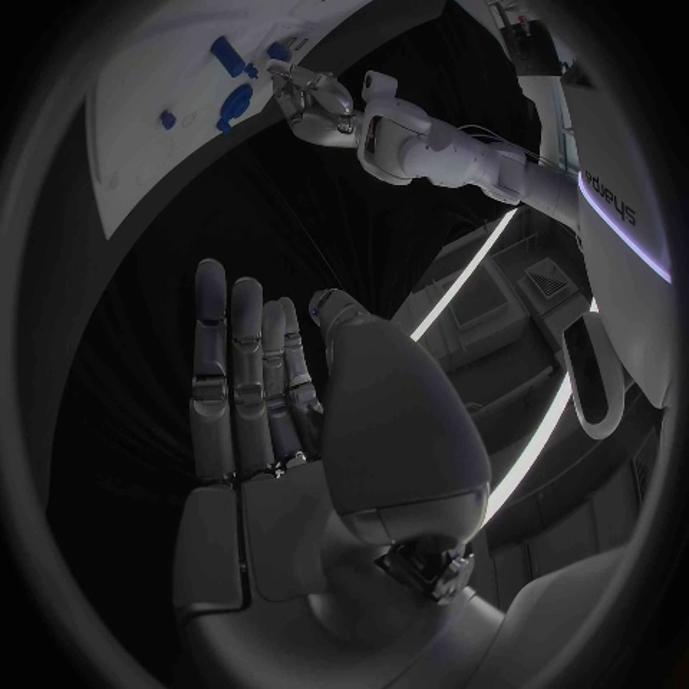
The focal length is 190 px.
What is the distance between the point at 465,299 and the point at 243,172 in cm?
248.3

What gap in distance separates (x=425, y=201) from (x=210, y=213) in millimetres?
963

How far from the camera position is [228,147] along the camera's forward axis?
1.005 ft

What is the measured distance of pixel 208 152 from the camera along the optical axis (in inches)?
9.84

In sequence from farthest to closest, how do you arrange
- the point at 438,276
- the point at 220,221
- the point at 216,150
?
the point at 438,276 → the point at 220,221 → the point at 216,150

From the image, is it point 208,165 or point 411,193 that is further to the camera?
point 411,193

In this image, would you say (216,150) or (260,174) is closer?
(216,150)

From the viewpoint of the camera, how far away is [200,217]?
12.93 inches

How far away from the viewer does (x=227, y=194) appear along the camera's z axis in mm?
363

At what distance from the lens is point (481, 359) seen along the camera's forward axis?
1.908 meters

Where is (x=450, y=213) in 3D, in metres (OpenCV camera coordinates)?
(0.677, -0.637, 0.971)

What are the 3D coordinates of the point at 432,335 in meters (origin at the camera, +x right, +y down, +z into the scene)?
(1.126, -0.080, 2.175)

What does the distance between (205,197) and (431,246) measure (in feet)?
3.863

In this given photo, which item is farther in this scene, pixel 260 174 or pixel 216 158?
pixel 260 174

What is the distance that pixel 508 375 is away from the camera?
1653mm

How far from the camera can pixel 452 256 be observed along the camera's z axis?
2480mm

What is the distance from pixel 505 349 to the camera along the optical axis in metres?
1.768

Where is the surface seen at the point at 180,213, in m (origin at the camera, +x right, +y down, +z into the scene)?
(-0.328, -0.216, 0.286)

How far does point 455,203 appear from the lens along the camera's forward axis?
932 millimetres

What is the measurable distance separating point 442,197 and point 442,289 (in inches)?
65.24

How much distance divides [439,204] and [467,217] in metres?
0.329

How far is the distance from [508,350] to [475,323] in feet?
1.622

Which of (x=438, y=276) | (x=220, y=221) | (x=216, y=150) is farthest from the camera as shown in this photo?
(x=438, y=276)
